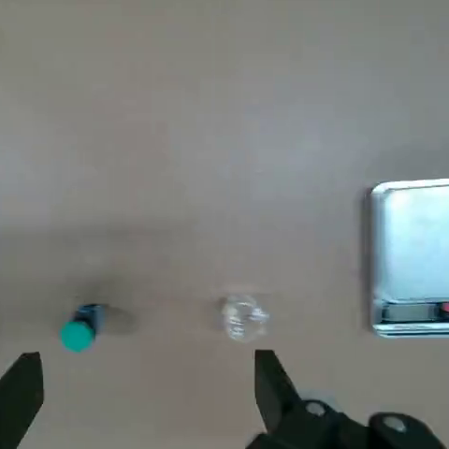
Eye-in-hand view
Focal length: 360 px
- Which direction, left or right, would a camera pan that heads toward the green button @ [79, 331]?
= left
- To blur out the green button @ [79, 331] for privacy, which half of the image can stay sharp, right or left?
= right
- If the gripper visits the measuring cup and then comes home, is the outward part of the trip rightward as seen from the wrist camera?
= yes
